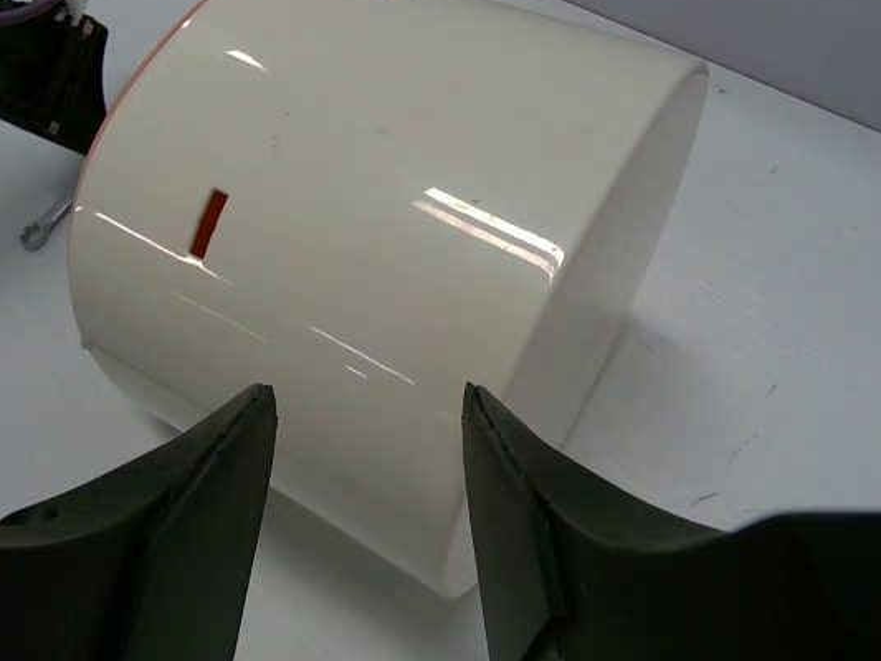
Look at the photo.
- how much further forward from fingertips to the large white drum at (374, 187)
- Approx. 2.8 in.
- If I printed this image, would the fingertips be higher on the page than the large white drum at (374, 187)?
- No.
